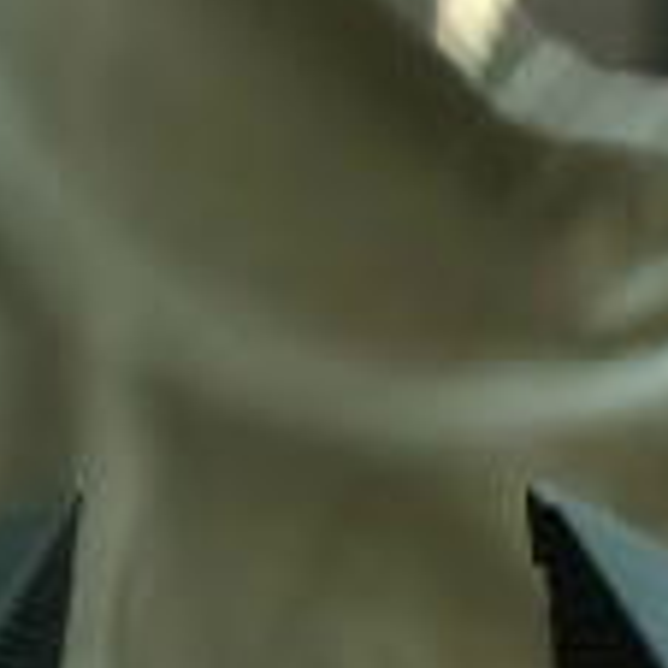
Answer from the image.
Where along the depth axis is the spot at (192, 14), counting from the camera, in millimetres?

342

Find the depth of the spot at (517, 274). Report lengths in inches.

15.5

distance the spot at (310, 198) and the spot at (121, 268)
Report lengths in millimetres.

59

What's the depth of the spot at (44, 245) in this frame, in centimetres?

31.0

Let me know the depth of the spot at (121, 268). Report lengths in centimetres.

32.1

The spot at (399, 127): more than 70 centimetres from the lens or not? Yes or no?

no

